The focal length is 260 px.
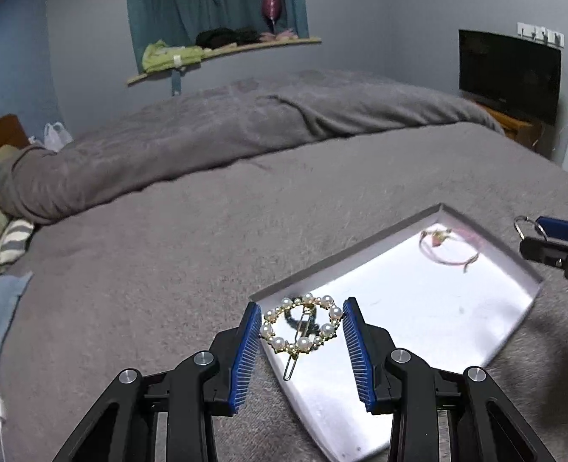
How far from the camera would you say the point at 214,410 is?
63 mm

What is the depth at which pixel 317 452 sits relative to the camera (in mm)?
157

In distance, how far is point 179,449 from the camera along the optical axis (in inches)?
1.60

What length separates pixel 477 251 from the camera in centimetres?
27.9

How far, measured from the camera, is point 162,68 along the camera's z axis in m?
1.559

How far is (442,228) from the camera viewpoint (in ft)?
1.061

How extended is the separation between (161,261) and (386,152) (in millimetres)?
519

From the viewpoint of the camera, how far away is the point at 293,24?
1.777 m

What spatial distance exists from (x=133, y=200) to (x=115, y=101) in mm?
1713

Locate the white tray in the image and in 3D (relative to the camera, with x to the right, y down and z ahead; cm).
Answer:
(515, 260), at (28.0, 3.2, 22.3)

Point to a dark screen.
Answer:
[511, 73]

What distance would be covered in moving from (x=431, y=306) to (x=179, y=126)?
29.96 inches

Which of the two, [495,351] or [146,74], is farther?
[146,74]

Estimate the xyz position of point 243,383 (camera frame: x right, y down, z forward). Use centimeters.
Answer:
(-1.5, 5.1, 7.6)

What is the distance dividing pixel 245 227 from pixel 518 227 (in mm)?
444

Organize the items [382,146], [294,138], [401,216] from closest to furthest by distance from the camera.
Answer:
[401,216], [382,146], [294,138]

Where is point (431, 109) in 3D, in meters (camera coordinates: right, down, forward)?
(0.457, -0.395, 0.667)

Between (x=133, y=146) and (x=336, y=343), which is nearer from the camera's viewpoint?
(x=336, y=343)

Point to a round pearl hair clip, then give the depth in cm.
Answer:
[329,328], 11.6 cm

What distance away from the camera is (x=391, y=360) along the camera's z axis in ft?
0.231
